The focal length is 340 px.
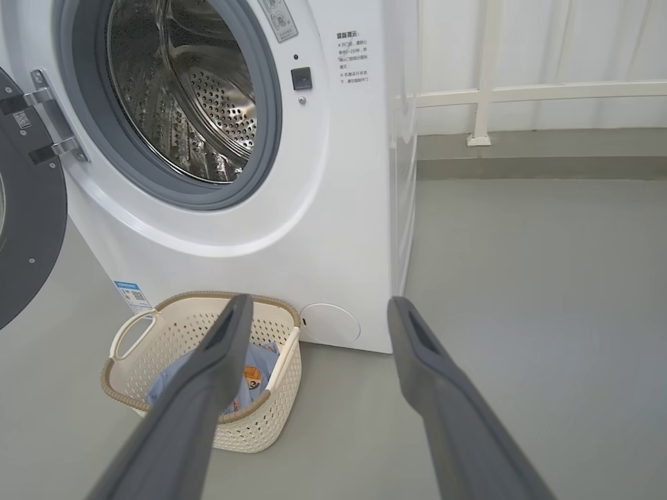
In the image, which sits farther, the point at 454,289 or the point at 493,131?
the point at 493,131

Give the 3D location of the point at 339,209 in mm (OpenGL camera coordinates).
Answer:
(7, 51, -432)

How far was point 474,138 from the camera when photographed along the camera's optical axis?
3.648 feet

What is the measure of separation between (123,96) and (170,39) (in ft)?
0.510

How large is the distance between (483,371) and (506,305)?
0.164m

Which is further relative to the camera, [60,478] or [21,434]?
[21,434]

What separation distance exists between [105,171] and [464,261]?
0.716 m

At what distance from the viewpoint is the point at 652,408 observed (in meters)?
0.477

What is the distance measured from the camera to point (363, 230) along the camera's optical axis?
1.448 ft

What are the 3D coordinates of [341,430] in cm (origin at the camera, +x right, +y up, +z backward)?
(1.1, -26.2, -50.3)

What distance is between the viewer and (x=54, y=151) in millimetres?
470

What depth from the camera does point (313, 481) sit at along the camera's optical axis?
450mm

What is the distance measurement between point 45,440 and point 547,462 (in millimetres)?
756

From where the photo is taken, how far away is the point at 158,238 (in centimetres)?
56.2

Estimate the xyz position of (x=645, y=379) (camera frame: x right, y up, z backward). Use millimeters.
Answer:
(448, -186, -511)

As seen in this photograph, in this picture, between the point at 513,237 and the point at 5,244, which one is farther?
the point at 513,237

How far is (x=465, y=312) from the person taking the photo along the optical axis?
660 millimetres

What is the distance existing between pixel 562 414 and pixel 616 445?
0.064 metres

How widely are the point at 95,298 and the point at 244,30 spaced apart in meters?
0.799

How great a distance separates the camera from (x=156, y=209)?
0.541m

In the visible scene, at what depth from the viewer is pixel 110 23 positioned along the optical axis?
439mm

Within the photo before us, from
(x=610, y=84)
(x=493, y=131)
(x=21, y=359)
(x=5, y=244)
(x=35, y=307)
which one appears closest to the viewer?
(x=5, y=244)

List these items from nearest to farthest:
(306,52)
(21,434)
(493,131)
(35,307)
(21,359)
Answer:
(306,52) < (21,434) < (21,359) < (35,307) < (493,131)
